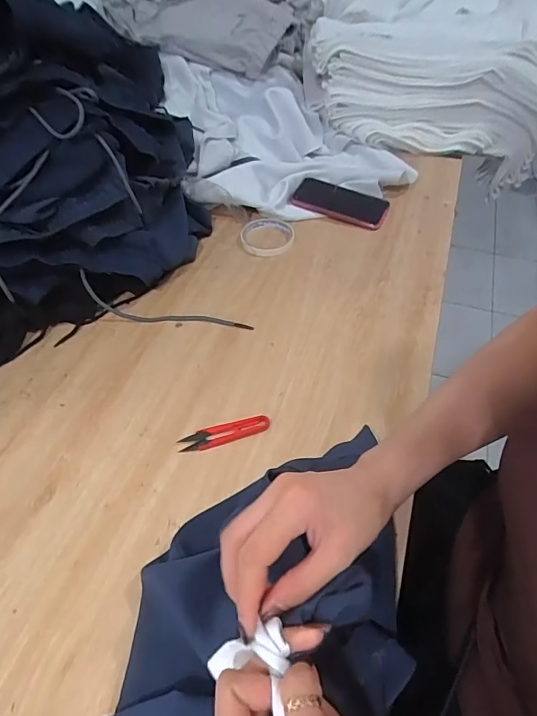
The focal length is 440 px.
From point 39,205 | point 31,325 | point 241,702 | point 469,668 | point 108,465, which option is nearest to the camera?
point 241,702

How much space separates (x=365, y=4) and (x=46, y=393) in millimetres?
1015

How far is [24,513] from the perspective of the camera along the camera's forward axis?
17.55 inches

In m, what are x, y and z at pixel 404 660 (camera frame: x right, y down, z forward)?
(0.091, 0.203, 0.298)

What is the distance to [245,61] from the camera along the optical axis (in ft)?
2.73

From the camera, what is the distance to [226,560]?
10.65 inches

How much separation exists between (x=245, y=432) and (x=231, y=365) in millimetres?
100

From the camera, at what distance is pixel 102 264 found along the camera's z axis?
58.1 cm

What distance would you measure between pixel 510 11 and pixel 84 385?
4.044ft

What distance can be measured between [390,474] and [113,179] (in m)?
0.49

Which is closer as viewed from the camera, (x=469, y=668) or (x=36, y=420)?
(x=469, y=668)

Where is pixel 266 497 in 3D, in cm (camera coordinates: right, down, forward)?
(-0.1, 8.9, 28.3)

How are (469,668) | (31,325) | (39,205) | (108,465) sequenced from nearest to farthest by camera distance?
(469,668)
(108,465)
(39,205)
(31,325)

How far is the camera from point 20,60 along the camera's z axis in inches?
20.27

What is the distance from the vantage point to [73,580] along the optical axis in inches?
15.89

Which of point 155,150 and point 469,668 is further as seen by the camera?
point 155,150

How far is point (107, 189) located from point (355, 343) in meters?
0.38

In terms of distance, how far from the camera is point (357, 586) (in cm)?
27.1

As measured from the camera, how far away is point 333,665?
0.29 meters

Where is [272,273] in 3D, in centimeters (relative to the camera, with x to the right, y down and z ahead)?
(0.7, -13.0, 68.8)

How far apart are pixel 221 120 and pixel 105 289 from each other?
1.375ft

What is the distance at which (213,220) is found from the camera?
781 millimetres

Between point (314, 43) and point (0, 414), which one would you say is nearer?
point (0, 414)
